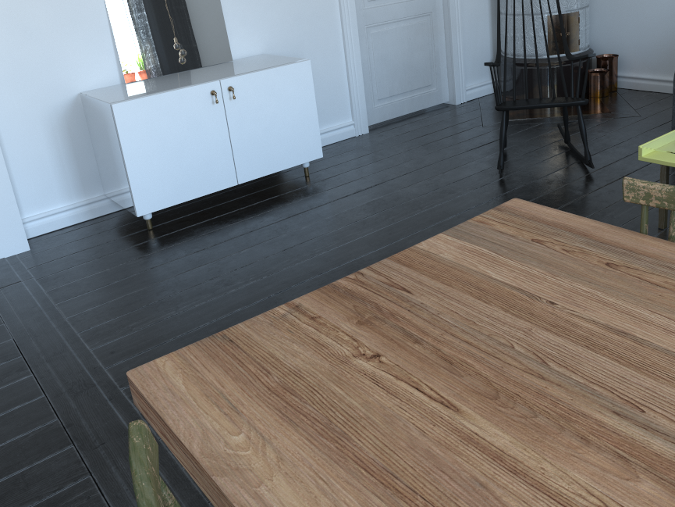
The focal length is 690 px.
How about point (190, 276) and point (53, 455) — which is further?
point (190, 276)

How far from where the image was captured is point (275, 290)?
2.99m

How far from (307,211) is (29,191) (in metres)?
1.55

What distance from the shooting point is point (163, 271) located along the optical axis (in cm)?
331

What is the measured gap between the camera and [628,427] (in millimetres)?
957

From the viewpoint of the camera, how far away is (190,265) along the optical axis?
131 inches

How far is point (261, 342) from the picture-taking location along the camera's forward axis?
1267 millimetres

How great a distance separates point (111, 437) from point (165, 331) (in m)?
0.62

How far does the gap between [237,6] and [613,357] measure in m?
3.72

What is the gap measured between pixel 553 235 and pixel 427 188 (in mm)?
2394

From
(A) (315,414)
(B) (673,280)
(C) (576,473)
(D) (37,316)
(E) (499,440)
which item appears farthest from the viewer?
(D) (37,316)

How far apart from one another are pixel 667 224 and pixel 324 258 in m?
1.58

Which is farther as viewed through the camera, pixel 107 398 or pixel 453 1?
pixel 453 1

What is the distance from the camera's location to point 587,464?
0.91 m

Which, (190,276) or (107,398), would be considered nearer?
(107,398)

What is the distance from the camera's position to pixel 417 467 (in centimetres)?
94

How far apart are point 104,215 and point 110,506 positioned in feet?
8.02

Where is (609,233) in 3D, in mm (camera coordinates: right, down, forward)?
(591, -42, 1477)

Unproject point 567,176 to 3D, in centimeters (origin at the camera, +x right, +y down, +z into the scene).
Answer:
(129, -43, 378)

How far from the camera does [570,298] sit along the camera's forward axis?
1273mm

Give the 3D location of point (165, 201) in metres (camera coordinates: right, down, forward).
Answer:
(-0.93, -0.28, 3.74)

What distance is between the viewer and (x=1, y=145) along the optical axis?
369cm

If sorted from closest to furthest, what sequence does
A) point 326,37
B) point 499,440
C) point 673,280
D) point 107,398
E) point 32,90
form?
point 499,440, point 673,280, point 107,398, point 32,90, point 326,37
